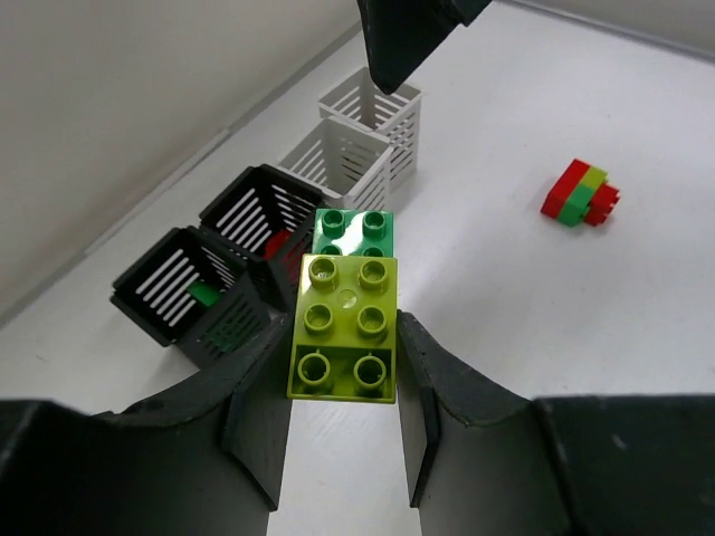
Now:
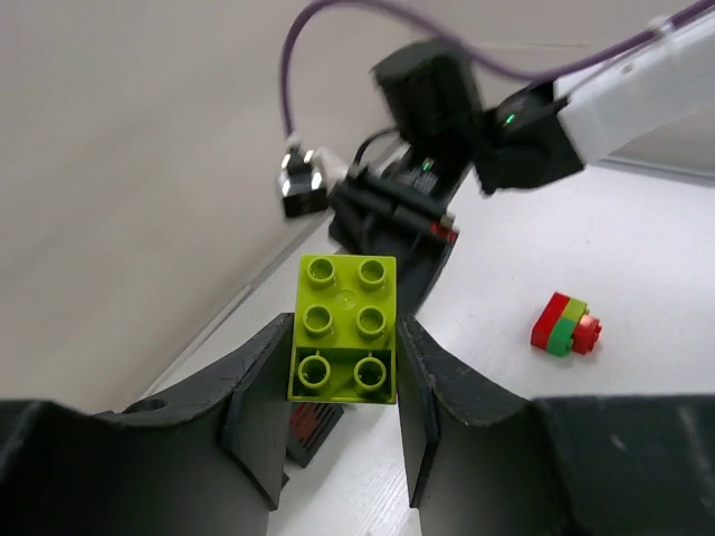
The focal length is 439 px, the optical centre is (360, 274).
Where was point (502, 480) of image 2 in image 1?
on the gripper
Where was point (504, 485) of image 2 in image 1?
on the gripper
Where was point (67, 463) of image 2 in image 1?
on the gripper
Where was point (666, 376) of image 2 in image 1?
[675, 252]
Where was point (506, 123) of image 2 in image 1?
moved
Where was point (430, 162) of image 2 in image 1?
out of view
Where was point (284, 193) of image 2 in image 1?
out of view
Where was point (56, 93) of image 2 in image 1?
out of view
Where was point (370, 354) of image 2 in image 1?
moved
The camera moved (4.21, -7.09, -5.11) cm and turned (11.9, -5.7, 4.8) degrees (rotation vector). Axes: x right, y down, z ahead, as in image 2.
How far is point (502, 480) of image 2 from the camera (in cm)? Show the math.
Match in image 1: it moves with the camera, so can't triangulate
Depth: about 4.7 cm
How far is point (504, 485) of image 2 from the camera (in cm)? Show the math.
Match in image 1: it moves with the camera, so can't triangulate
Depth: about 4.7 cm
